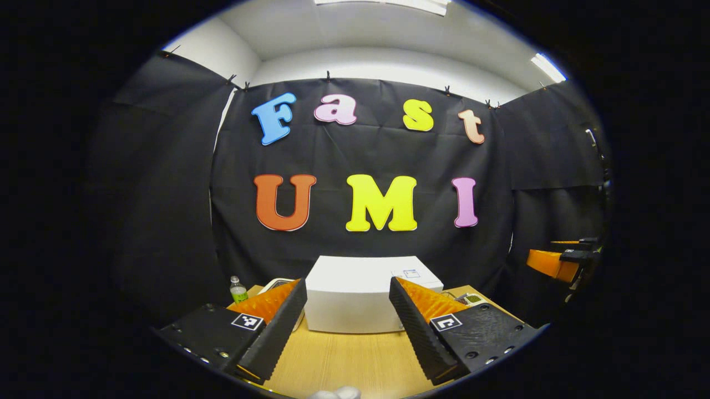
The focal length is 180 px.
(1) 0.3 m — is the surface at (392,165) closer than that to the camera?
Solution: Nope
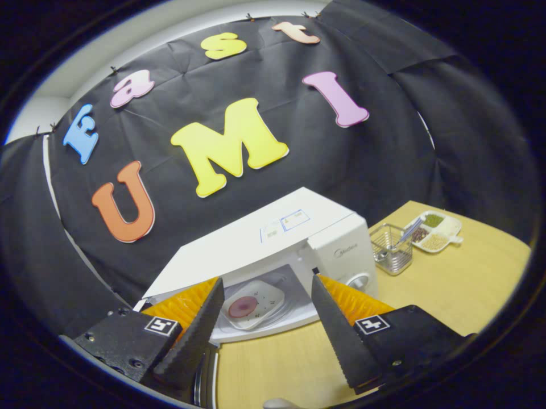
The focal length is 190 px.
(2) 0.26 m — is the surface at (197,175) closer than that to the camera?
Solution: Nope
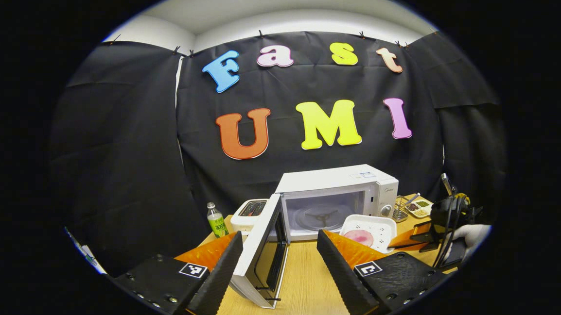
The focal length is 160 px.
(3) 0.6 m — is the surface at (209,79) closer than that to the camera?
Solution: Nope
